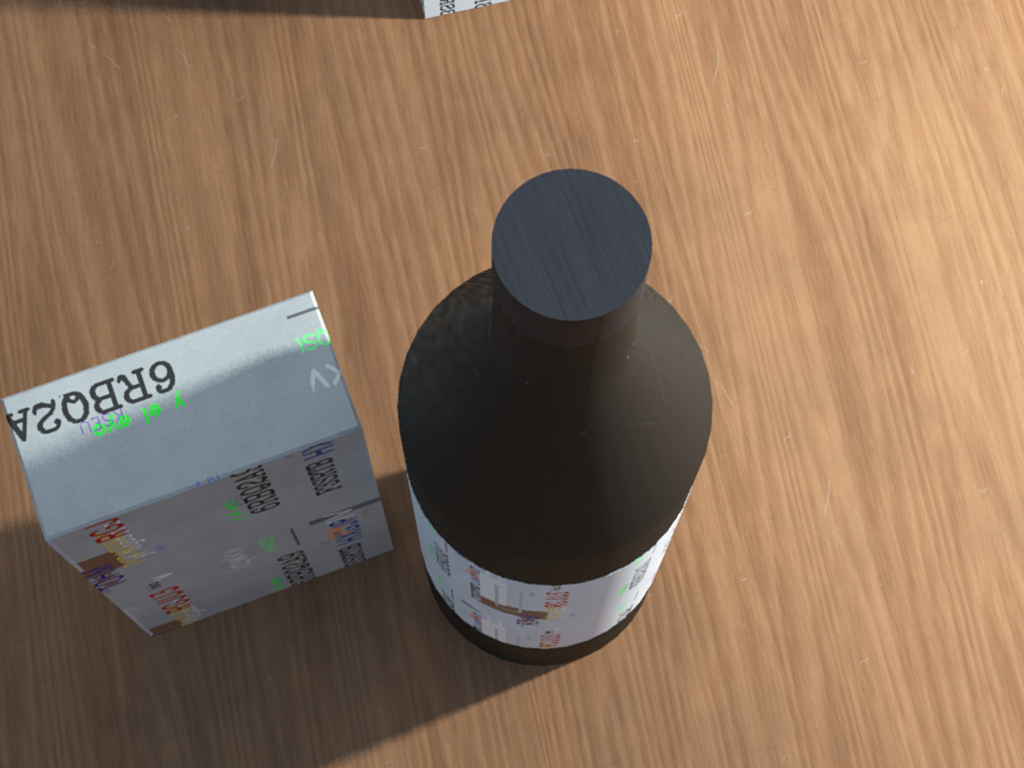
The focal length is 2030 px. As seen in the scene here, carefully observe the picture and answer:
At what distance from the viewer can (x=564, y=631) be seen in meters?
0.589

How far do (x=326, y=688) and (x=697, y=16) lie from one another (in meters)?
0.269

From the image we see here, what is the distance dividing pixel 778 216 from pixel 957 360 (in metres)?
0.078

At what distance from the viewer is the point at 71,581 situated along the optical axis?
2.179 ft

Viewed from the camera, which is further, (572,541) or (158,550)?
(158,550)

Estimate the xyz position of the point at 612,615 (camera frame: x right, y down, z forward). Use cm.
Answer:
(2.9, 6.8, 59.3)

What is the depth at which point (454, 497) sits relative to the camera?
474 millimetres

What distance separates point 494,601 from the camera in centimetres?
55.4

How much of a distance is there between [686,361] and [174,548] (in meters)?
0.166

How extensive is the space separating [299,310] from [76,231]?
8.01 inches

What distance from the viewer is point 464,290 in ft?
1.589

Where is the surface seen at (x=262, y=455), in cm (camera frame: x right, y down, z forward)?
(-6.3, 1.8, 51.0)

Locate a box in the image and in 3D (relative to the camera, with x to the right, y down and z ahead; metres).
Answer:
[204, 467], at (-0.077, 0.021, 0.509)

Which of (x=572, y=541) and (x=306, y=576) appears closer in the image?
(x=572, y=541)

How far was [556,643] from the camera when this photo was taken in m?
0.611

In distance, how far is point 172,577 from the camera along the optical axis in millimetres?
590

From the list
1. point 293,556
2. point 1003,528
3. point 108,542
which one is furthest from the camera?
point 1003,528

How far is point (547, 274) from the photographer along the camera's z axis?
14.82 inches
